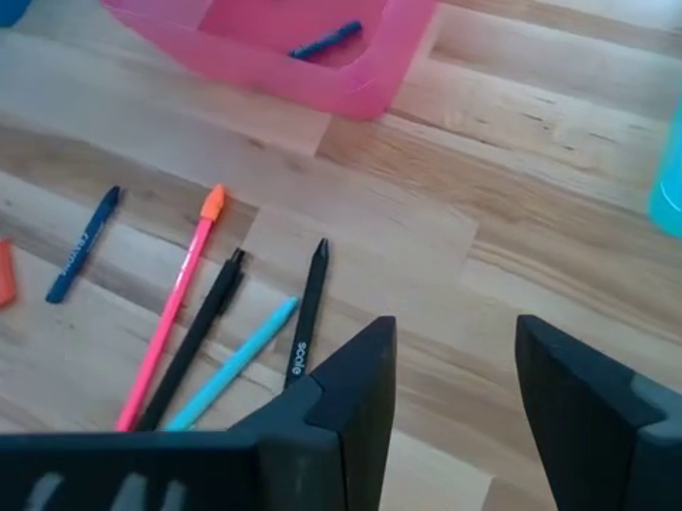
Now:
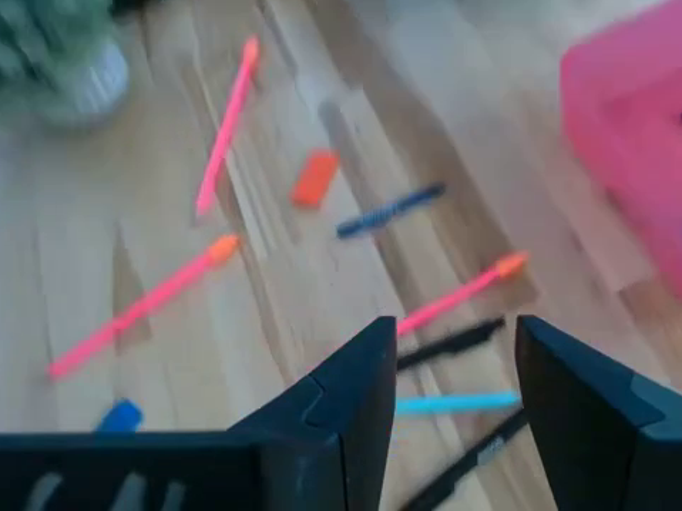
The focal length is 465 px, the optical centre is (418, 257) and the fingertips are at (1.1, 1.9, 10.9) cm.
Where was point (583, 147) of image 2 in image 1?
[202, 66]
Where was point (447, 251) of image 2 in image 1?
[156, 235]
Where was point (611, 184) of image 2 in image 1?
[247, 77]
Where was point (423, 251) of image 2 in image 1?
[136, 252]
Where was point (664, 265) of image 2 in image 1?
[330, 104]
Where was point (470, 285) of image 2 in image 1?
[193, 245]
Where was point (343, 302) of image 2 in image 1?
[103, 353]
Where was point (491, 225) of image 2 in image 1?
[178, 185]
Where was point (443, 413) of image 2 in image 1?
[246, 363]
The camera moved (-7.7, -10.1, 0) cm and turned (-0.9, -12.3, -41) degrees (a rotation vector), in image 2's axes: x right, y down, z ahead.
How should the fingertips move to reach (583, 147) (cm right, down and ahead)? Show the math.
Same point in image 1: (202, 66)
Lens distortion: small
Without the rotation = (202, 66) rotated by (0.9, 12.3, 41) degrees = (475, 7)
Shift in y = 7 - 147 = -140 px
Pixels from centre = 7 - 257 = -250 px
Depth = (focal length * move down - pixels from centre * move ahead) / shift = (465 * (-10.1) - (-250) * 0) / (-140) = (-4696.5 - 0) / (-140) = -4696.5 / (-140) = 33.5 cm
Right of the camera = (x - centre x) * depth / focal length = (583 - 418) * 33.5 / 465 = 11.9 cm
Down from the camera = (y - centre y) * depth / focal length = (147 - 257) * 33.5 / 465 = -7.9 cm
Offset = (right, down, depth) - fingertips = (11.9, -7.9, 33.5) - (1.1, 1.9, 10.9) = (10.8, -9.8, 22.6) cm
Between the fingers? no
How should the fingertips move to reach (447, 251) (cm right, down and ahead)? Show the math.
Same point in image 1: (156, 235)
Lens distortion: small
Without the rotation = (156, 235) rotated by (0.9, 12.3, 41) degrees = (340, 109)
Shift in y = 109 - 251 = -142 px
Pixels from centre = 109 - 257 = -148 px
Depth = (focal length * move down - pixels from centre * move ahead) / shift = (465 * (-10.1) - (-148) * 0) / (-142) = (-4696.5 - 0) / (-142) = -4696.5 / (-142) = 33.1 cm
Right of the camera = (x - centre x) * depth / focal length = (447 - 418) * 33.1 / 465 = 2.1 cm
Down from the camera = (y - centre y) * depth / focal length = (251 - 257) * 33.1 / 465 = -0.4 cm
Offset = (right, down, depth) - fingertips = (2.1, -0.4, 33.1) - (1.1, 1.9, 10.9) = (1.0, -2.3, 22.2) cm
Between the fingers? no
